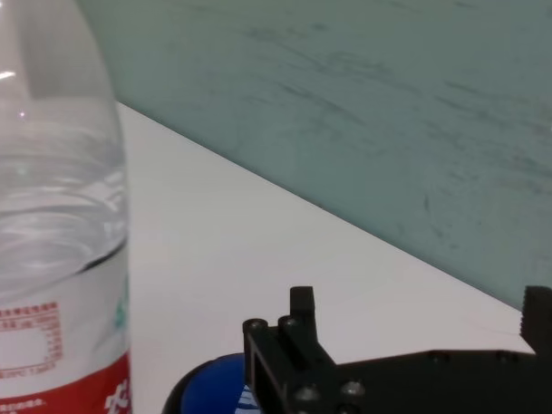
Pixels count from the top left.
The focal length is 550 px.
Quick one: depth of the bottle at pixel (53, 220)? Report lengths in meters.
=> 0.144 m.
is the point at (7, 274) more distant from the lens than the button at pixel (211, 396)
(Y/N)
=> N.
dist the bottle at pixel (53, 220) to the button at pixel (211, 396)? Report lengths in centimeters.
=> 12.3 cm.
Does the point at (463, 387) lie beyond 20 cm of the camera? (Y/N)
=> N.
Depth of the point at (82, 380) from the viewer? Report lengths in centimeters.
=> 16.3 cm.
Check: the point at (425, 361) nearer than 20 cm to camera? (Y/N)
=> Y.
